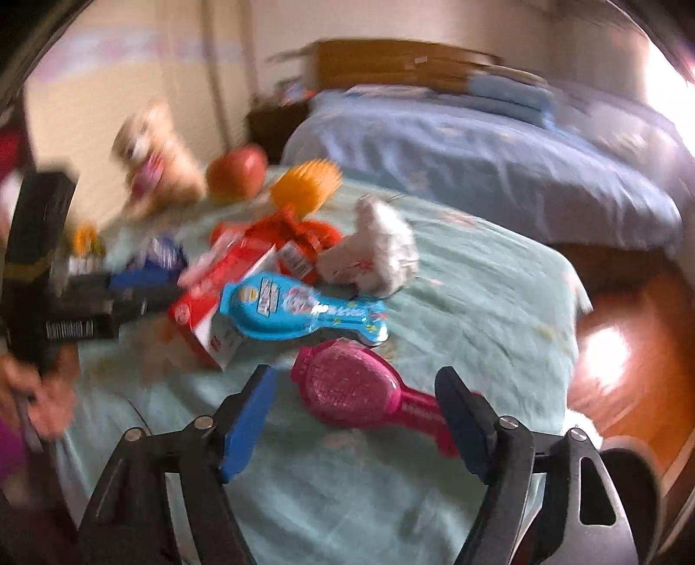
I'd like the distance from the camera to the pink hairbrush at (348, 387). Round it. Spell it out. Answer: twelve centimetres
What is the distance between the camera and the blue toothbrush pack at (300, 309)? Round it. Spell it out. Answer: fifteen centimetres
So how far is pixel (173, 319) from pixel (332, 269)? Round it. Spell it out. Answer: eleven centimetres
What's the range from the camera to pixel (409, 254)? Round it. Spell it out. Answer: eighteen centimetres
